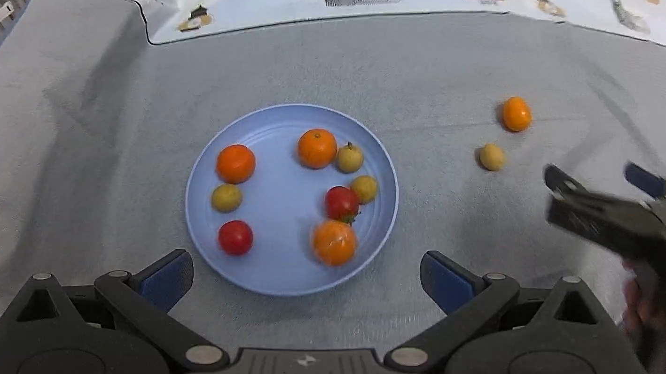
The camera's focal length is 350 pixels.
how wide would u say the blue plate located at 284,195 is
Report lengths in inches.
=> Edge to edge, the blue plate located at 284,195 spans 7.8 in.
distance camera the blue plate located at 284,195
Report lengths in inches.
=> Looking through the camera, the blue plate located at 284,195 is about 13.2 in away.
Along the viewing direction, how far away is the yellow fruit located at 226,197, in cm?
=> The range from the camera to the yellow fruit located at 226,197 is 32.1 cm.
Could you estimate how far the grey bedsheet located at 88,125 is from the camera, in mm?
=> The distance from the camera to the grey bedsheet located at 88,125 is 325 mm.
